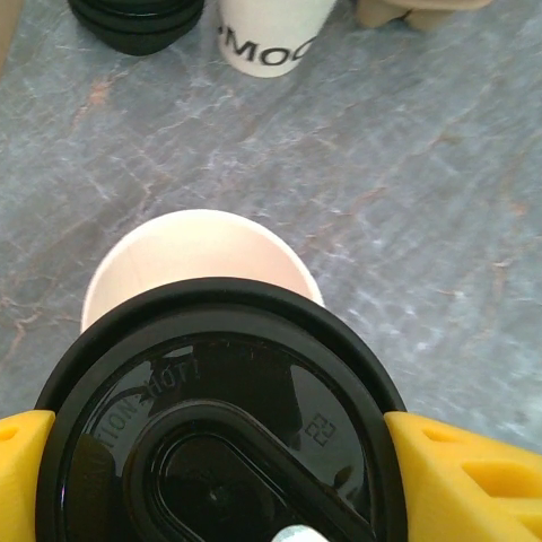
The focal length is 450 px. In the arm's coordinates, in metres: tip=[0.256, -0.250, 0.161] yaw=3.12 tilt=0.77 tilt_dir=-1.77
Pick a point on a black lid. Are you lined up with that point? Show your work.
Black lid: pixel (218, 395)
Spot straight below the gripper: (218, 436)
Error right in the picture: about -0.001 m
Error up in the picture: about 0.008 m
Picture right, in the arm's axes = (cos(yaw), sin(yaw)) = (cos(3.12), sin(3.12)) = (-1.000, 0.022)
Picture up, in the arm's axes = (-sin(yaw), cos(yaw)) = (-0.022, -1.000)
Move = error right * picture right + error up * picture up = -0.001 * (-1.000, 0.022) + 0.008 * (-0.022, -1.000) = (0.001, -0.008) m
Target = tip + move = (0.256, -0.250) + (0.001, -0.008) = (0.257, -0.258) m
Length of the move = sqrt(0.001^2 + (-0.008)^2) = 0.008 m
Lined up (within 0.02 m)? 0.008 < 0.02, so yes
